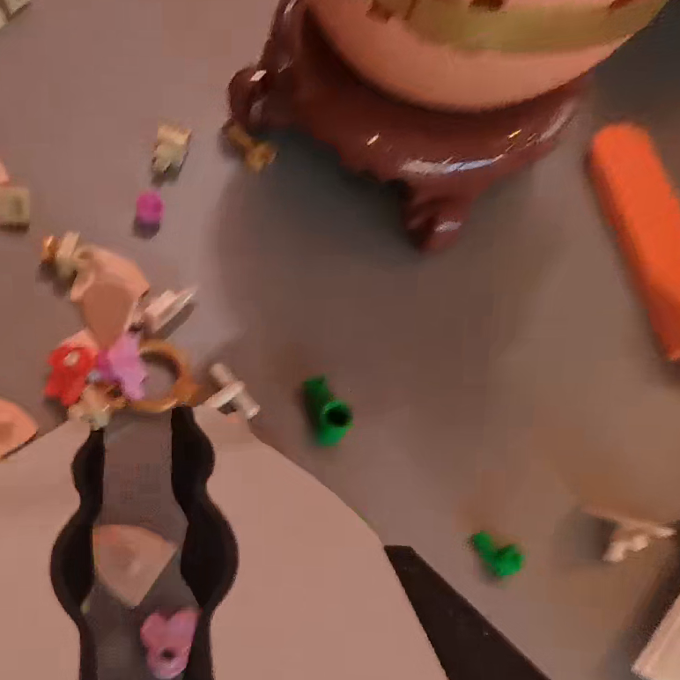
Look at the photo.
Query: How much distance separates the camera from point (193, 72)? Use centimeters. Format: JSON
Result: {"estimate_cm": 21.8}
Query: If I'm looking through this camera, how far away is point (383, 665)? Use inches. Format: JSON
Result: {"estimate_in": 3.0}
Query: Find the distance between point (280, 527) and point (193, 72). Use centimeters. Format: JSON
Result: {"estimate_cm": 16.2}
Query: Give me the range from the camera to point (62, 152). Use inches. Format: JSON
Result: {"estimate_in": 7.6}
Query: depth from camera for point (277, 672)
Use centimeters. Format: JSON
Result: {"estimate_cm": 7.2}
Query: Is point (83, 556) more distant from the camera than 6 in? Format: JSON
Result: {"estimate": false}
